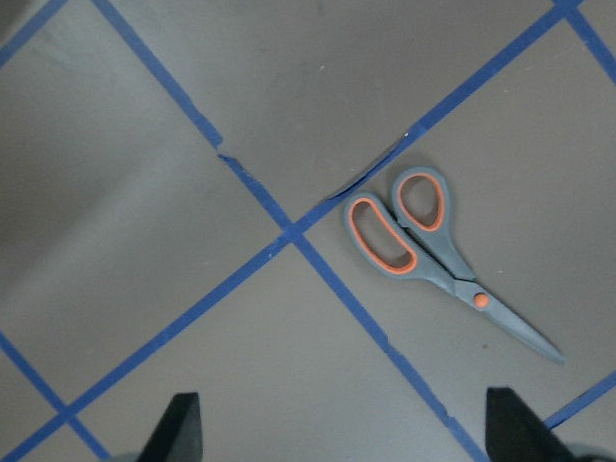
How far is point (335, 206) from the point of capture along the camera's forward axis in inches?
13.45

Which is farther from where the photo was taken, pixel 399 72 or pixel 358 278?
pixel 358 278

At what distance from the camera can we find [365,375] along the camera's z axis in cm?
35.8

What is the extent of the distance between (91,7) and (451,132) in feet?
0.889

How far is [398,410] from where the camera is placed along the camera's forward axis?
360 millimetres

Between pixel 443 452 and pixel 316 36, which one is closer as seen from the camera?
pixel 316 36

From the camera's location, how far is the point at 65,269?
0.362m

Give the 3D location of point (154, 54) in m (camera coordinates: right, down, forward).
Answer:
(-0.110, -0.126, 0.335)

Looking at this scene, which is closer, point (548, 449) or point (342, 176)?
point (548, 449)

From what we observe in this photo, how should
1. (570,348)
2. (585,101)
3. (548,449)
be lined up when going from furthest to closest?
(570,348) > (585,101) > (548,449)

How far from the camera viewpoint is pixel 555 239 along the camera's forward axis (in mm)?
334

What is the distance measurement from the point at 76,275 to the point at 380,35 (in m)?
0.288

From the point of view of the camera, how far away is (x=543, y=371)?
348mm

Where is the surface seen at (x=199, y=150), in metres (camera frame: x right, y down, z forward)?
(-0.079, -0.059, 0.342)

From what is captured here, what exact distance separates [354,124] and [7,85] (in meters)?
0.258

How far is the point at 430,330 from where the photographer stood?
35.0 centimetres

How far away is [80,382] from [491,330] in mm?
323

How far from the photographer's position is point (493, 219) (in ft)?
1.099

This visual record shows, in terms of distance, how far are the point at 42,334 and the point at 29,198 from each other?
10.9 centimetres

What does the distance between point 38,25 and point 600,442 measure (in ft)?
1.700

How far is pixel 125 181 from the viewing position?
0.349 metres

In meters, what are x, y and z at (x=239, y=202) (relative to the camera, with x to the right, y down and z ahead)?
(-0.050, -0.021, 0.346)

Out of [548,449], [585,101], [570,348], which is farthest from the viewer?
[570,348]
